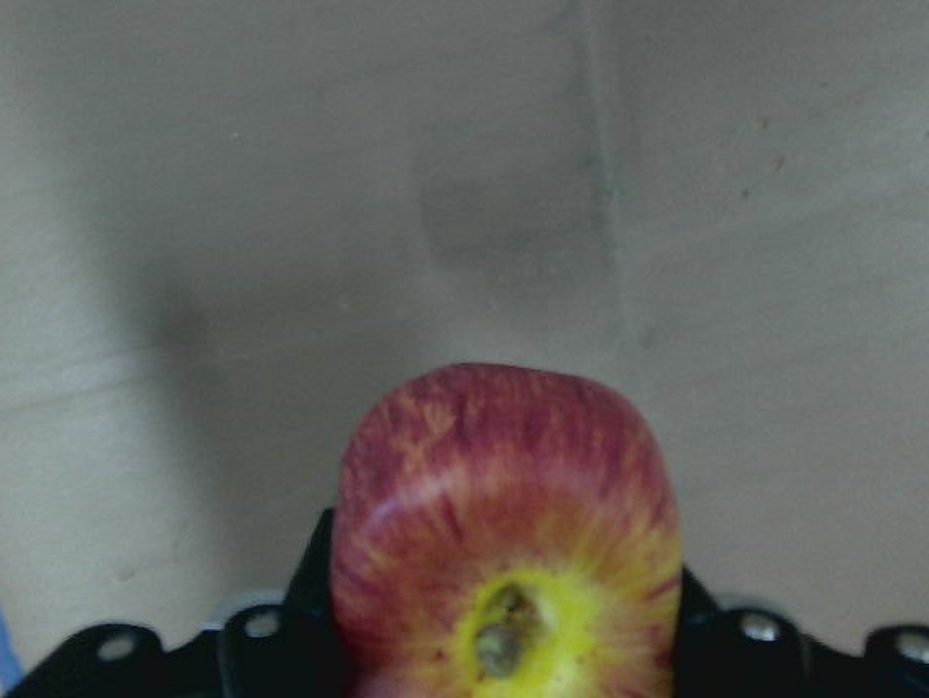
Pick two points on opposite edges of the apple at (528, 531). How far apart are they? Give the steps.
Real size ≈ 5.4 cm
Edges: (334, 531), (678, 531)
Size in pixels = 678 − 334 = 344 px
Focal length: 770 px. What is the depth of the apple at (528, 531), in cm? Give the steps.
Depth = focal length × real size ÷ size in pixels = 770 × 5.4 ÷ 344 = 12.1 cm
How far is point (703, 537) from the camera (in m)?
0.286
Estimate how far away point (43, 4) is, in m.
0.218
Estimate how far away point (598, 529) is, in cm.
11.3
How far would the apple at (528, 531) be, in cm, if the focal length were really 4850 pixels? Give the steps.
Depth = focal length × real size ÷ size in pixels = 4850 × 5.4 ÷ 344 = 76.1 cm
